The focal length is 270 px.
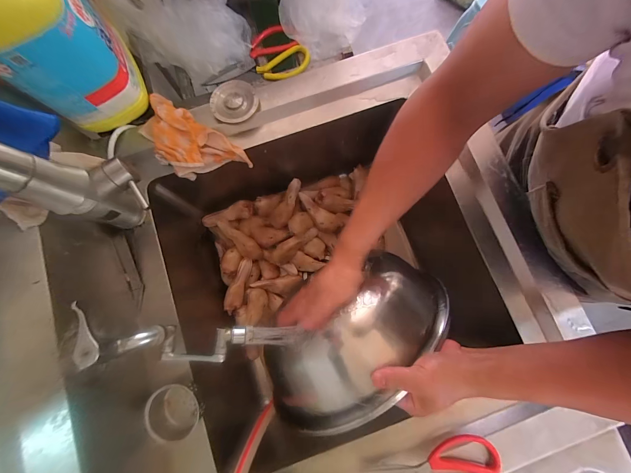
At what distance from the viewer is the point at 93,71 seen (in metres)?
0.380

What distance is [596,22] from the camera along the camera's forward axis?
16.2 cm

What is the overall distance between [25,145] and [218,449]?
2.152 feet

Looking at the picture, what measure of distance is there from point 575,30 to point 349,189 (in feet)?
1.924

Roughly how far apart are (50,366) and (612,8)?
54.5 cm

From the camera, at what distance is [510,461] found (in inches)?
15.34

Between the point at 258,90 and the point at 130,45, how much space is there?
0.849 ft

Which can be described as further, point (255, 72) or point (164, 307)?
point (255, 72)

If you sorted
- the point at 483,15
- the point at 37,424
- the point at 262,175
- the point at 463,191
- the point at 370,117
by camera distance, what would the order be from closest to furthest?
1. the point at 483,15
2. the point at 37,424
3. the point at 463,191
4. the point at 370,117
5. the point at 262,175

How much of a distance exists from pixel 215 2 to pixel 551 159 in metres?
0.549

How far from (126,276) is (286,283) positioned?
33.8 centimetres

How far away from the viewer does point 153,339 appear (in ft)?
1.086

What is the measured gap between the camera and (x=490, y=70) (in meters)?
0.250

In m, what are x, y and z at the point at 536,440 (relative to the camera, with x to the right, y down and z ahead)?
(0.325, 0.300, 0.402)

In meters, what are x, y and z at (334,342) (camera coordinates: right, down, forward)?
(0.028, 0.154, 0.397)

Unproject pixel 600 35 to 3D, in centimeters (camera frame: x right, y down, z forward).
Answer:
(17.5, -12.4, 16.8)

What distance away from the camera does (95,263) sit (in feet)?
1.346

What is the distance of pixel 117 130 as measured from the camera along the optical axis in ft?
1.542

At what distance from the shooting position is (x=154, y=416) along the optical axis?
0.398 meters

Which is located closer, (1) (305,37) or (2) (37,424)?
(2) (37,424)

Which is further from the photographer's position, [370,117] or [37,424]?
[370,117]

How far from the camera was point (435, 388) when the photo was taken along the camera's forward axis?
31.0 centimetres

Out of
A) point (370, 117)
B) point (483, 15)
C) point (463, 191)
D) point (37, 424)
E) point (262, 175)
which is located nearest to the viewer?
point (483, 15)
